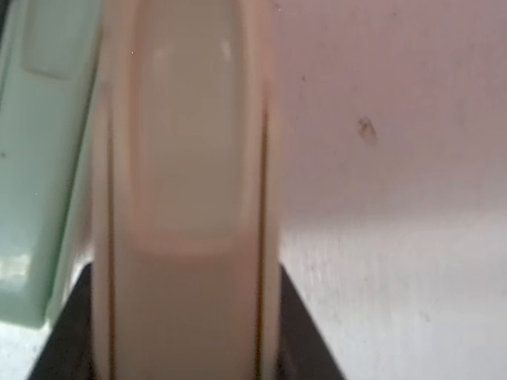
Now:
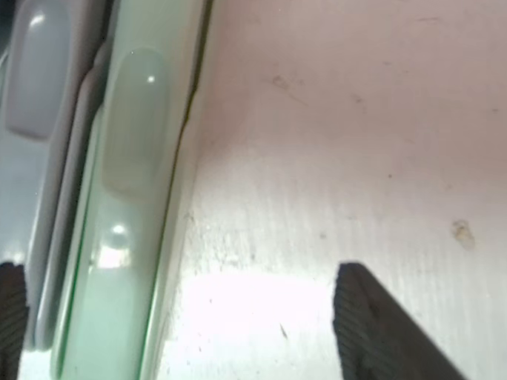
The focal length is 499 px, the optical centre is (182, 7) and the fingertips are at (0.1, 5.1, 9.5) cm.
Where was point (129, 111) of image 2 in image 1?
out of view
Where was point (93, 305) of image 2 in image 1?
[3, 205]
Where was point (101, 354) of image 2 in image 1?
[12, 260]
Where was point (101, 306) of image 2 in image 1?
[14, 204]
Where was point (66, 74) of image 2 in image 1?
out of view
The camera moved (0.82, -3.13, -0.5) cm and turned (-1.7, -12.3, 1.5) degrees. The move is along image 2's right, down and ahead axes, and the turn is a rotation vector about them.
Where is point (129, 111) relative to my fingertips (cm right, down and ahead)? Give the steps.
In image 1: out of view, so can't triangulate
Estimated depth ≈ 12.3 cm
Right of the camera ≈ -1.3 cm
Down from the camera ≈ 2.4 cm
From the fingertips = (right, down, depth) - fingertips = (-1.3, 2.4, 12.3) - (0.1, 5.1, 9.5) = (-1.4, -2.7, 2.8) cm
Between the fingers? no
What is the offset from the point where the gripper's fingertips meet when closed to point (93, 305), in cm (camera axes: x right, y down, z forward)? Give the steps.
In image 1: (3, 205)
Lens distortion: small
Corrected for the turn = (3, 205) rotated by (1.7, 12.3, -1.5) degrees = (123, 182)
Shift in y = 182 - 305 = -123 px
Pixels from centre = 182 - 7 = 175 px
Depth = (focal length · move down - pixels from centre · move ahead) / shift = (499 · (-3.13) - 175 · (-0.5)) / (-123) = (-1561.87 - (-87.5)) / (-123) = -1474.37 / (-123) = 12.0 cm
Right of the camera ≈ -2.1 cm
Down from the camera ≈ 6.7 cm
From the fingertips = (right, down, depth) - fingertips = (-2.1, 6.7, 12.0) - (0.1, 5.1, 9.5) = (-2.2, 1.6, 2.5) cm
Between the fingers? no
